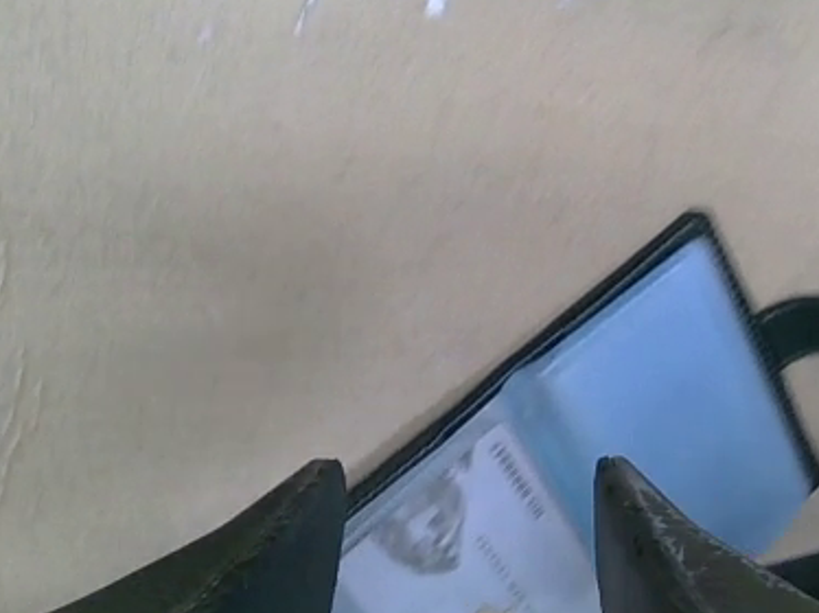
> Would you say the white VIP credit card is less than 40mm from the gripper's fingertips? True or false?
False.
